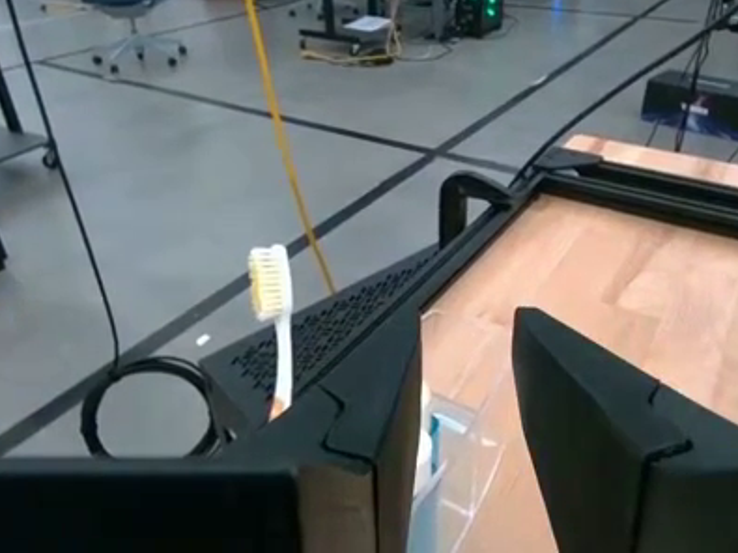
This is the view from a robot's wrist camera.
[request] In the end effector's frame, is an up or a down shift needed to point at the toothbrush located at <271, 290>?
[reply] Down
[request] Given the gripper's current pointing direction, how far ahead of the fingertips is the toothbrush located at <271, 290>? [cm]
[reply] Approx. 13 centimeters
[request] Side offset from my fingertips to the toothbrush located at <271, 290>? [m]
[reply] Left: 0.07 meters
